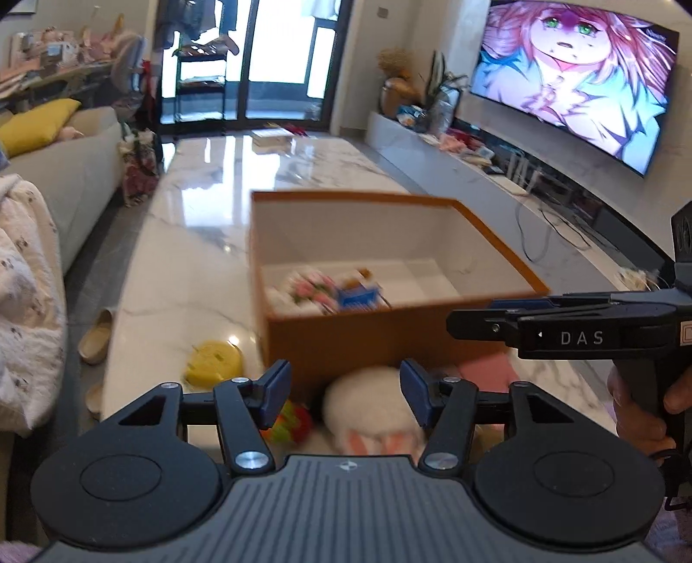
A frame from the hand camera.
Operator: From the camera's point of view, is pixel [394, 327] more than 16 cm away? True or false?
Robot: true
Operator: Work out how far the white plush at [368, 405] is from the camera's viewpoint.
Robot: Close to 23.0 cm.
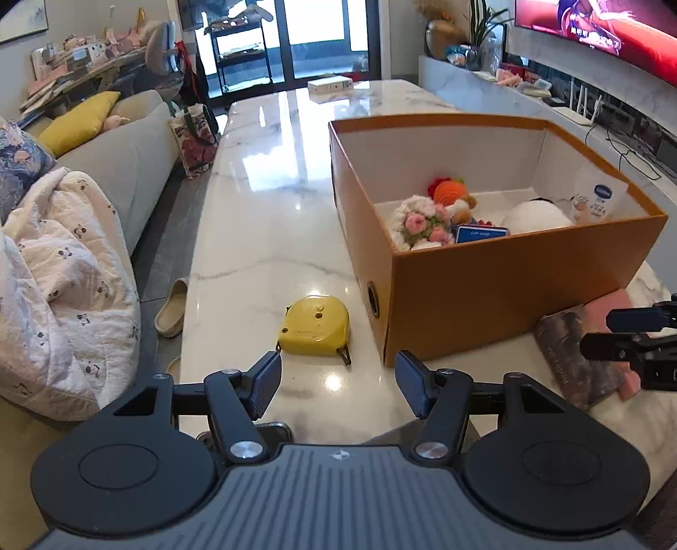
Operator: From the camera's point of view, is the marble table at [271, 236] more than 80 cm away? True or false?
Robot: false
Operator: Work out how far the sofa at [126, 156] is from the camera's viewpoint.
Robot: Close to 82.2 cm.
